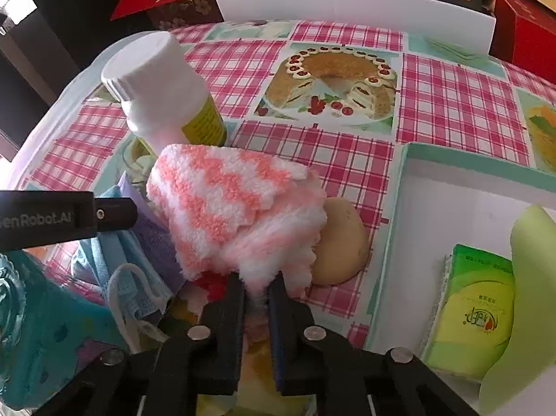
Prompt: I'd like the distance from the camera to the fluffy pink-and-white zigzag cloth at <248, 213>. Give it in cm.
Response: ~11.9 cm.

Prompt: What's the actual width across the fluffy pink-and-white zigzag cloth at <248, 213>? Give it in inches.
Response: ~2.2 in.

